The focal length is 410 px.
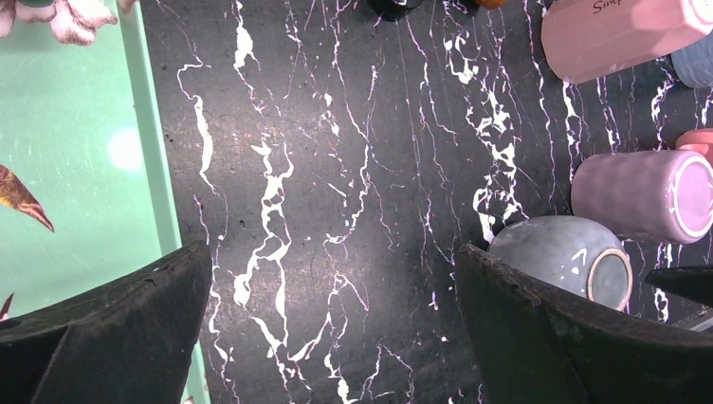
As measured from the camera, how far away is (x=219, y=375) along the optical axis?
264 millimetres

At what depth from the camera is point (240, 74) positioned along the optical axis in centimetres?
26.9

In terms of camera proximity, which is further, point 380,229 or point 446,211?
point 446,211

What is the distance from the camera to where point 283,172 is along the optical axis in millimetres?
283

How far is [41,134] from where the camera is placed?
0.703 feet

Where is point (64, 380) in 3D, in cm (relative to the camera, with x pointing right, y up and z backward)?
(-5.0, -3.1, -6.7)

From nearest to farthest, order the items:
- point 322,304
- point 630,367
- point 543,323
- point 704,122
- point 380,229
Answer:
1. point 630,367
2. point 543,323
3. point 322,304
4. point 380,229
5. point 704,122

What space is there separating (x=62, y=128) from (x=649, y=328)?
0.268m

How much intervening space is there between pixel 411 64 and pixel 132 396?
302 millimetres

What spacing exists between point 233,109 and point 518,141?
260 mm

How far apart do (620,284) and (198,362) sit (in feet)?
1.004

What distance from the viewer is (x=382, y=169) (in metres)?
0.319

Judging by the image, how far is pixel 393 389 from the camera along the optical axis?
1.068ft

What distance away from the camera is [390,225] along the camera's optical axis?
1.060ft

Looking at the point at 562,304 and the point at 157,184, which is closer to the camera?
the point at 562,304

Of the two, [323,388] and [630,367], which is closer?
[630,367]

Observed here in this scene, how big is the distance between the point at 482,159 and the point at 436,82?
0.260ft

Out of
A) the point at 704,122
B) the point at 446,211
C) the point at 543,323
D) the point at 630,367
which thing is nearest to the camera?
the point at 630,367

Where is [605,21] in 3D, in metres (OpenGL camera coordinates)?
(0.207, 0.151, -0.347)

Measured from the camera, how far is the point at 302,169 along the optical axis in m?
0.289

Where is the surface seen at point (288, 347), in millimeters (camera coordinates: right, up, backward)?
(-48, -102, -286)

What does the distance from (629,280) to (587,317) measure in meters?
0.290

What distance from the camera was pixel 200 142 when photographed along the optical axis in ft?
0.845
